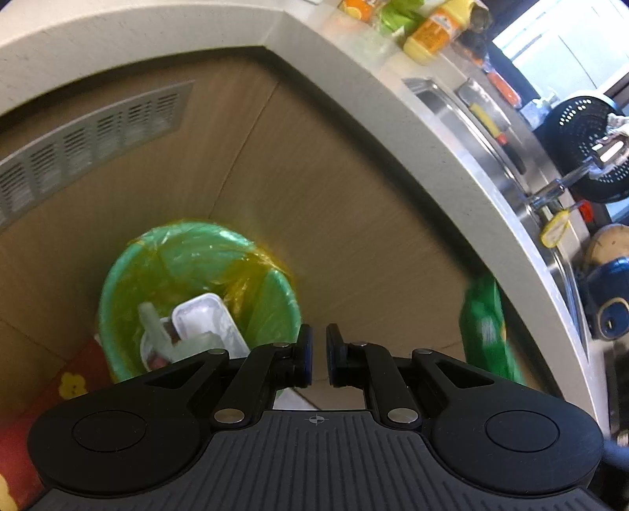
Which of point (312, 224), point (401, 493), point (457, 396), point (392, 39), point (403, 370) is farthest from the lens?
point (392, 39)

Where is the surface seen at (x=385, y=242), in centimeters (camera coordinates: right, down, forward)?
(9.3, -2.4, 38.8)

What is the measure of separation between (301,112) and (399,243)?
0.690 feet

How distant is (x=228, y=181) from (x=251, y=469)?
0.47 m

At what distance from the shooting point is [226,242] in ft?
1.64

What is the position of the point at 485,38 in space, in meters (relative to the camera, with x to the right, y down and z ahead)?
(0.438, -0.571, 0.495)

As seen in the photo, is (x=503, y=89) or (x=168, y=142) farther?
(x=503, y=89)

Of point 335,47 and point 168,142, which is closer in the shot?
point 335,47

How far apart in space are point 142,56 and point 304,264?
387 millimetres

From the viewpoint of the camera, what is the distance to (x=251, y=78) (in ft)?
1.04

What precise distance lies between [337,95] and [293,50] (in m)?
0.07

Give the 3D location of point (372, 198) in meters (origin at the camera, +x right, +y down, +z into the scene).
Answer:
(0.071, -0.077, 0.359)

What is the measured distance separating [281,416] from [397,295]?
38.7 centimetres

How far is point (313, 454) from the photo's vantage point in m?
0.05

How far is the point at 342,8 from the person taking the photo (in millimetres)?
443

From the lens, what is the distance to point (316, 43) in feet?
0.83

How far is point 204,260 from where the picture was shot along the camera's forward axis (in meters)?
0.51

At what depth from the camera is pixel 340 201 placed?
0.39 metres

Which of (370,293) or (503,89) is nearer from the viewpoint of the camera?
(370,293)

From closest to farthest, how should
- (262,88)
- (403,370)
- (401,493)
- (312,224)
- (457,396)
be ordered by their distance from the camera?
(401,493) < (457,396) < (403,370) < (262,88) < (312,224)

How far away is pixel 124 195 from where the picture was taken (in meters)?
0.34

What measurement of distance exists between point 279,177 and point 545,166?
73.8cm

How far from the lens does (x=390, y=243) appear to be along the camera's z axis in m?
0.39
